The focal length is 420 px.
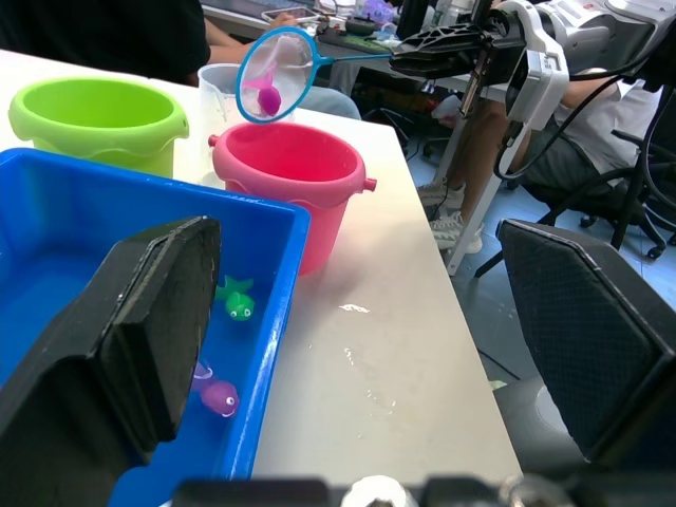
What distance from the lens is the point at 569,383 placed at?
0.238 feet

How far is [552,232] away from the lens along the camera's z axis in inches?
3.11

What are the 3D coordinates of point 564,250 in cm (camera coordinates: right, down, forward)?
(4.0, 0.0, 7.3)

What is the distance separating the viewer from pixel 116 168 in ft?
0.89

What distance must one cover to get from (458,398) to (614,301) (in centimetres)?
23.6

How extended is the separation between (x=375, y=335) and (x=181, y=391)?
0.25 metres

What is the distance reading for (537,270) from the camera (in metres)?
0.08

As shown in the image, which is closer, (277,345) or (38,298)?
(277,345)

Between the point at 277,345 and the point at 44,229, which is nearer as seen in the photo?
the point at 277,345

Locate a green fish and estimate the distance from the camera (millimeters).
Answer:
[240,304], 281 millimeters

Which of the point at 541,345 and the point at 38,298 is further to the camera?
the point at 38,298

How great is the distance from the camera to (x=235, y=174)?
28.6cm

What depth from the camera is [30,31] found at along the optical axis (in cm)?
83.4

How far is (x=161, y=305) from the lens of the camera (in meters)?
0.06

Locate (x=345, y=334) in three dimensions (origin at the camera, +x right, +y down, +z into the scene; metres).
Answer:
(0.006, 0.062, 0.305)

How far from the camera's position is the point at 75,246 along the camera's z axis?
0.968ft

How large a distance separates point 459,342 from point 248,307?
6.41 inches

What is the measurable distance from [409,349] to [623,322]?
0.25 m
